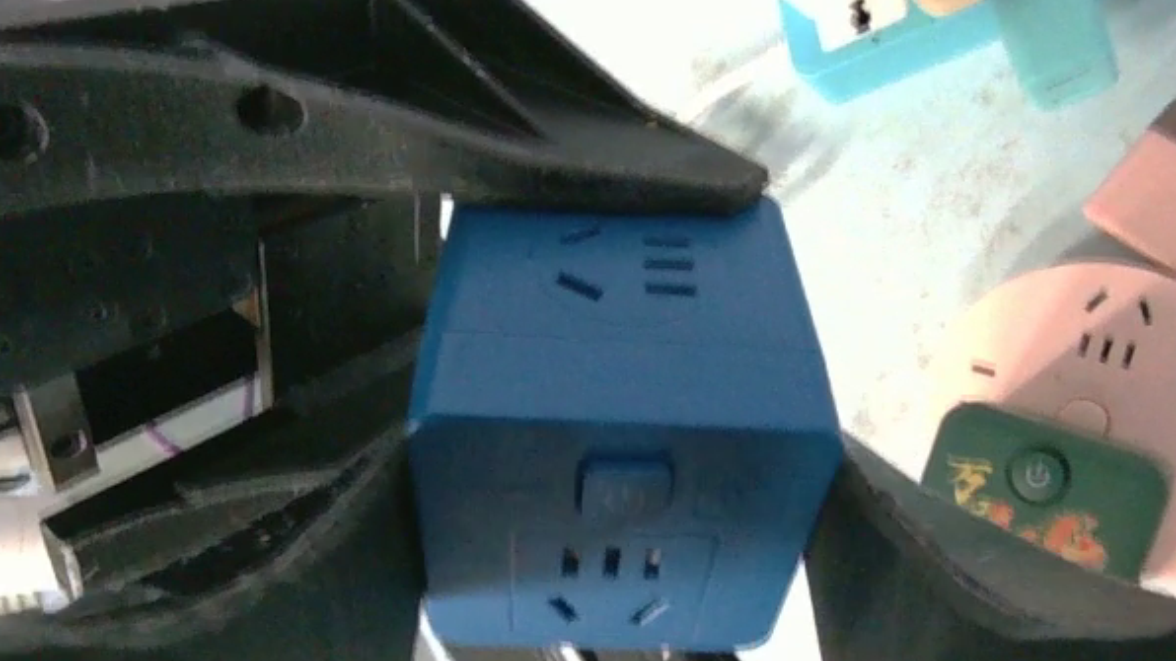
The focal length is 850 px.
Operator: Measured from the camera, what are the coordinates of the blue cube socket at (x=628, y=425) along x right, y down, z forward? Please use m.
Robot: (0.001, 0.012, 0.109)
